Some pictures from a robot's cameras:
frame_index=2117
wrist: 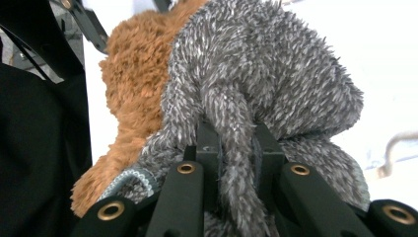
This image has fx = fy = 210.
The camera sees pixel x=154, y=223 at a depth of 5.0cm.
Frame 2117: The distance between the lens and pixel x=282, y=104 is 9.9cm.
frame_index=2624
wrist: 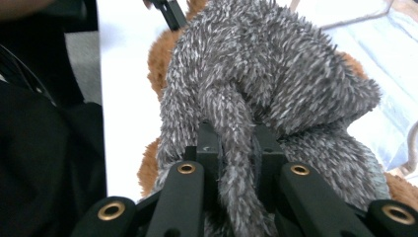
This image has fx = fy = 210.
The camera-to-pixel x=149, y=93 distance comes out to 29.0cm.
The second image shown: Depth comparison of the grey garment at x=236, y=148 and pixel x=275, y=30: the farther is pixel x=275, y=30.
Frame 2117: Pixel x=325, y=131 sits 10.9cm from the camera.
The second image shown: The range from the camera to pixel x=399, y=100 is 25.7cm.
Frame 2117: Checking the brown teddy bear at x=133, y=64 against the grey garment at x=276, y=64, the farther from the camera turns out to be the brown teddy bear.
